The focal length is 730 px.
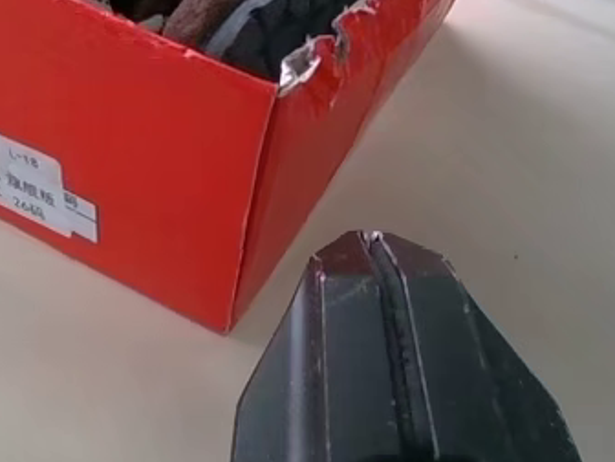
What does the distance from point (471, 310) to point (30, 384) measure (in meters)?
0.13

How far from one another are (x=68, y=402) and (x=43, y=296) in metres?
0.03

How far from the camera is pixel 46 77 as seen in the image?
0.15 meters

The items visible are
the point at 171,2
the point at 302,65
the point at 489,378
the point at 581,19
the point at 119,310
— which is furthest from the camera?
the point at 581,19

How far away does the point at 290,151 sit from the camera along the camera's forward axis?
0.501 feet

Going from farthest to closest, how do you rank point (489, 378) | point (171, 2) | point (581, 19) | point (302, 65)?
point (581, 19) → point (171, 2) → point (302, 65) → point (489, 378)

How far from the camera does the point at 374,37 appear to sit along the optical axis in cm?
17.9

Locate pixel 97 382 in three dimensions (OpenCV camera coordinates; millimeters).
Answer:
(-49, 35, 169)

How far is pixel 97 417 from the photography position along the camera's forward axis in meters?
0.16

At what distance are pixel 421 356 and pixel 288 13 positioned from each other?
13.7cm

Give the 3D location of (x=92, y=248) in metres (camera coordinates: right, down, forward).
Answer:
(-0.056, 0.005, 0.189)

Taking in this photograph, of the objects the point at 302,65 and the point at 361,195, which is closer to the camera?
the point at 302,65

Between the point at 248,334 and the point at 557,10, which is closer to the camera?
the point at 248,334

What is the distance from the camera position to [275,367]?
72mm

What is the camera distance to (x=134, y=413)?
0.17 m

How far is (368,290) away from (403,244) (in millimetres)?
10

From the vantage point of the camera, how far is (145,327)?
18.0 cm

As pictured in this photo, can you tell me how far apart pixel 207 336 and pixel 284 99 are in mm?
72

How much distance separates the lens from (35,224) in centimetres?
19.4

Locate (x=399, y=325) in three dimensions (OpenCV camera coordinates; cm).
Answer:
(0.9, 0.9, 6.8)

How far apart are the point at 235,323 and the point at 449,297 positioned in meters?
0.12

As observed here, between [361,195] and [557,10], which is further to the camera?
[557,10]

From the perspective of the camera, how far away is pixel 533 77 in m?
0.28
